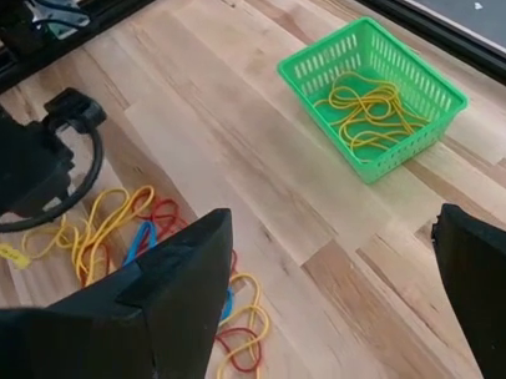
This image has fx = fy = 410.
Prompt: Determine if the green basket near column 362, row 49 is positioned left of the end effector. (Y/N)
Response: N

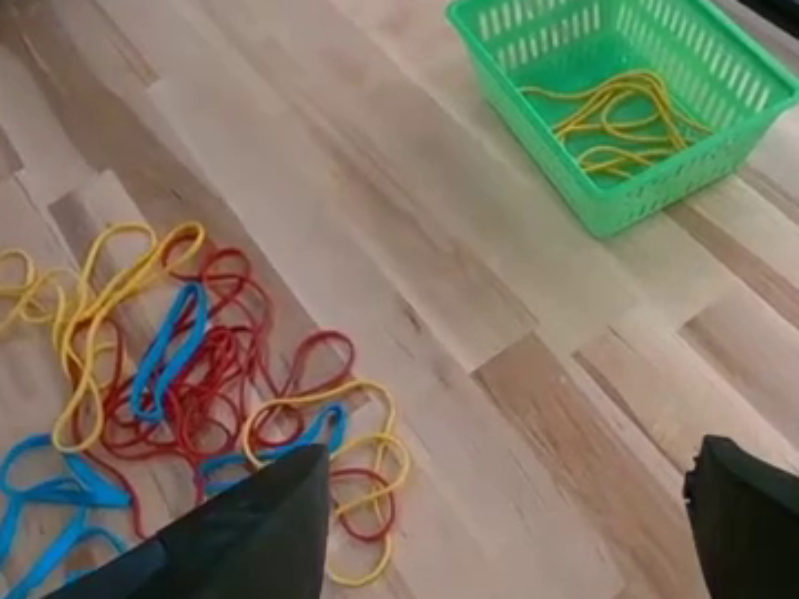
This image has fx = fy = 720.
Prompt: Determine if the green basket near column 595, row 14 is positioned left of the end effector. (Y/N)
Response: N

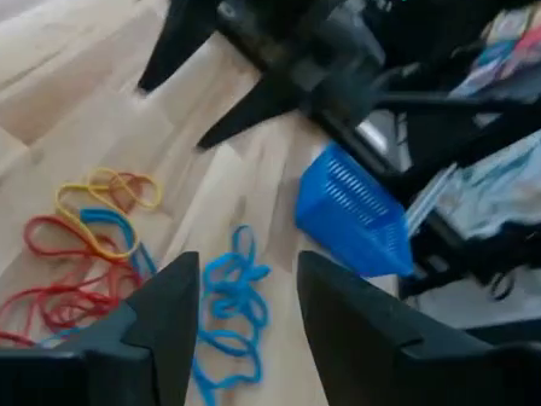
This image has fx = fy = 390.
Prompt: Determine if the blue basket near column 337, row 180 is positioned left of the end effector. (Y/N)
Response: N

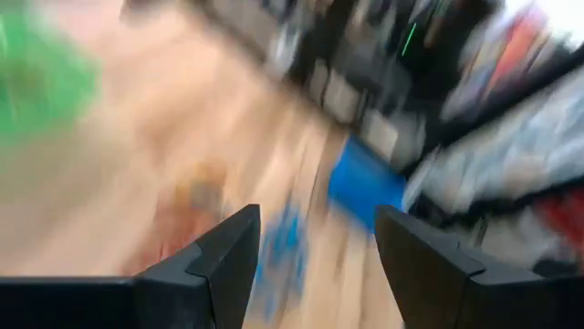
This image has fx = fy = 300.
Prompt: Determine if the green basket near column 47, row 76 is positioned left of the end effector. (Y/N)
Response: Y

